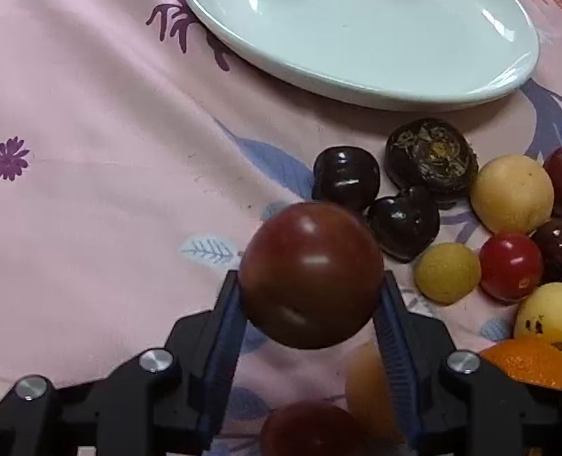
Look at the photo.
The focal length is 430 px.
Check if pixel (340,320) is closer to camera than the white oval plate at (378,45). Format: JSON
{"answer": true}
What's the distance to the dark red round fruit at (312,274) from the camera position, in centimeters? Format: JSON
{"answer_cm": 10.3}
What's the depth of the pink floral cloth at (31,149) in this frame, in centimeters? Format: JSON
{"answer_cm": 19.0}
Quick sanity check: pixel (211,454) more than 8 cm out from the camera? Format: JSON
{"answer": true}
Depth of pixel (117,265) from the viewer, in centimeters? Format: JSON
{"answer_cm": 16.8}
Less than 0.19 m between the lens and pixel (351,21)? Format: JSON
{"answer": false}
